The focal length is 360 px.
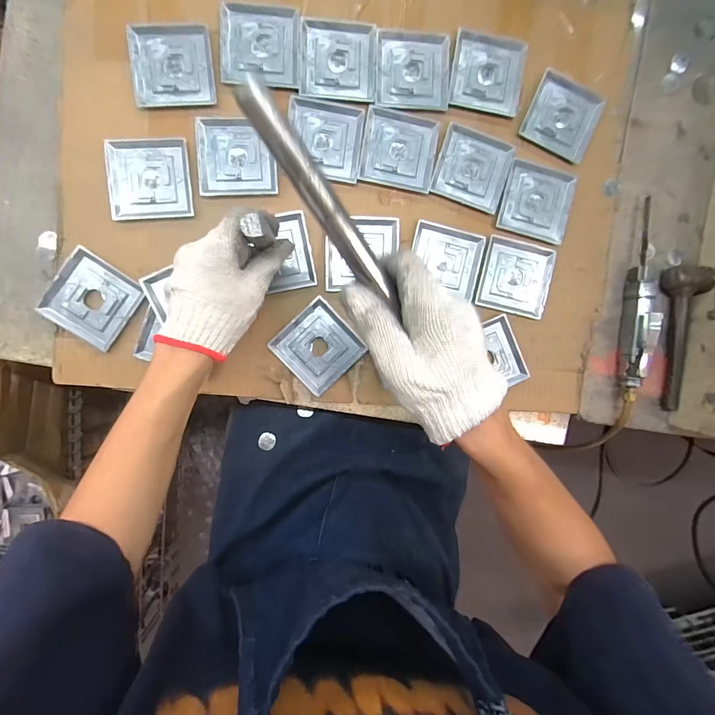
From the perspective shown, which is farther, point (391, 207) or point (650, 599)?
point (391, 207)

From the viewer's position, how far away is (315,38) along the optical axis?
429mm

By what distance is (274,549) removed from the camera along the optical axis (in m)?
0.426

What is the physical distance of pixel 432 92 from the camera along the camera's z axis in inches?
17.50

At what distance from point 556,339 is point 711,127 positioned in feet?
1.264

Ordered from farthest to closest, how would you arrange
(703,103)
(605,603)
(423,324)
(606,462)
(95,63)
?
(606,462) → (703,103) → (95,63) → (605,603) → (423,324)

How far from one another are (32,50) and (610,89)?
70.9 cm

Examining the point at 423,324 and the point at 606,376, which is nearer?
the point at 423,324

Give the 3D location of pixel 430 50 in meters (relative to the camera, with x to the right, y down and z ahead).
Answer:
(0.090, -0.380, 0.441)

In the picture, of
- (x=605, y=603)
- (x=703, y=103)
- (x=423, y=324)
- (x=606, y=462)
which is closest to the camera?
(x=423, y=324)

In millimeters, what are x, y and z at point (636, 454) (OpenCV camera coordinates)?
(945, 327, 1207)

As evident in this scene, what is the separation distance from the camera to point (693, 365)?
463 mm

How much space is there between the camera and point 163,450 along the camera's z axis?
1.056ft

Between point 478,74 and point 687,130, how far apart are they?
30.7 cm

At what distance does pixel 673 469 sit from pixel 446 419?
1280 mm

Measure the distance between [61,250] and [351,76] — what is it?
1.320ft

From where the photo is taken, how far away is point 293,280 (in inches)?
17.28

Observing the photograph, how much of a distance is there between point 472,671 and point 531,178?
0.513m

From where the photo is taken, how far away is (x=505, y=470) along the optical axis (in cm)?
26.8

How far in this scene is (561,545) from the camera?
0.966 ft

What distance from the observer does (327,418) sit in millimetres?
485

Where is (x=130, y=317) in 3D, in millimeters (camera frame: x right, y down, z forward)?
(-270, -47, 424)
